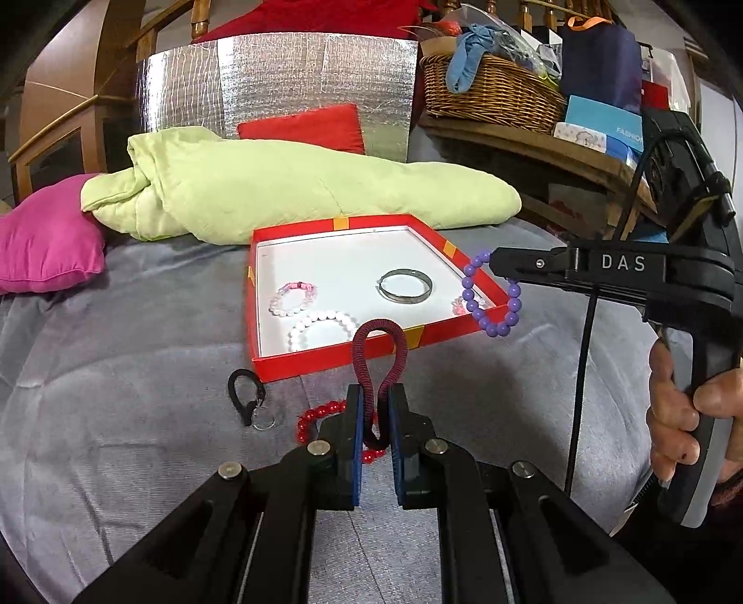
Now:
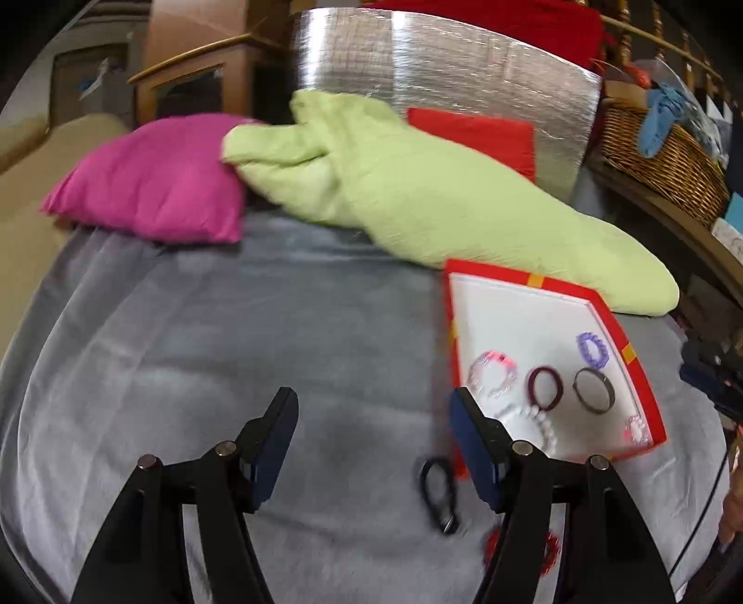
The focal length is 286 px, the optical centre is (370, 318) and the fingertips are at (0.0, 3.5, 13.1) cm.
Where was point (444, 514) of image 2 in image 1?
[255, 413]
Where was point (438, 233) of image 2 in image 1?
[241, 213]
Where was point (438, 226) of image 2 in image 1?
[238, 207]
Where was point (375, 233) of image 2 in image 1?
[193, 230]
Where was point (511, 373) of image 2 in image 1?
[310, 293]
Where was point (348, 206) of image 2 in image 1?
[170, 215]
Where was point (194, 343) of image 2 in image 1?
[77, 353]
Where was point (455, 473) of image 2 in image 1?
[260, 378]
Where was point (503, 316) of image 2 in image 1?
[307, 258]
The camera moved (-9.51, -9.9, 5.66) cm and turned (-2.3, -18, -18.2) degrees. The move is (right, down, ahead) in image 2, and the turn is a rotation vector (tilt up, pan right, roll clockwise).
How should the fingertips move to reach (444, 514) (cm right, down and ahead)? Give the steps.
Same point in image 1: (255, 413)
Lens distortion: too large to triangulate
Depth: about 16.6 cm
Right of the camera: about 5.3 cm
Down from the camera: about 14.1 cm
Offset = (right, down, depth) - fingertips = (5.3, 14.1, 16.6) - (0.0, 3.5, 13.1) = (5.3, 10.6, 3.5) cm
Would the fingertips close on that exact spot? no
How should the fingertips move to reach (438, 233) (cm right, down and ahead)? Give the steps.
Same point in image 1: (241, 213)
Lens distortion: too large to triangulate
Depth: about 33.6 cm
Right of the camera: about 8.4 cm
Down from the camera: about -10.7 cm
Offset = (right, down, depth) - fingertips = (8.4, -10.7, 33.6) - (0.0, 3.5, 13.1) = (8.4, -14.2, 20.5) cm
Would the fingertips close on that exact spot? no
